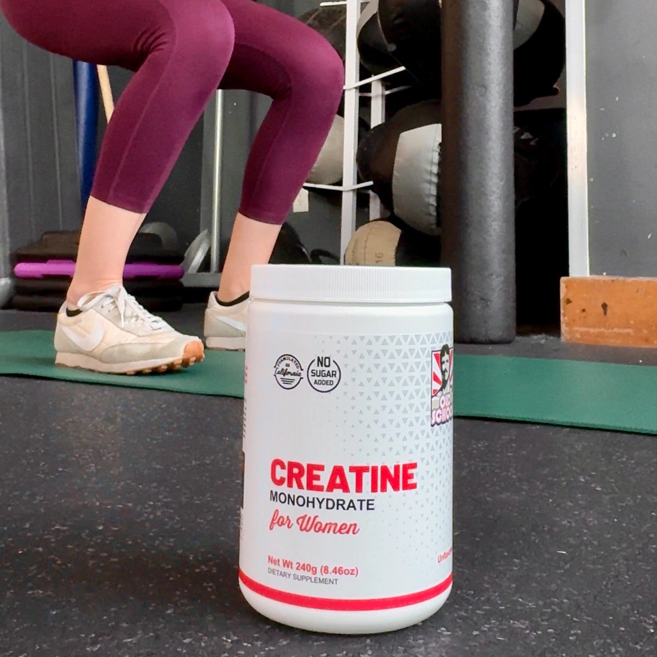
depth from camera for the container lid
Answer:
46.3 cm
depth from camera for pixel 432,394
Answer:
46.9 cm
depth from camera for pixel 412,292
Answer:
46.6 cm
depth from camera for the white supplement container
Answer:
46.3 cm
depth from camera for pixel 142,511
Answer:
52.3 cm
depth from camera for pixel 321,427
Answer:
46.4 cm
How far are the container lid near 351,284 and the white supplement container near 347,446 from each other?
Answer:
6.4 cm
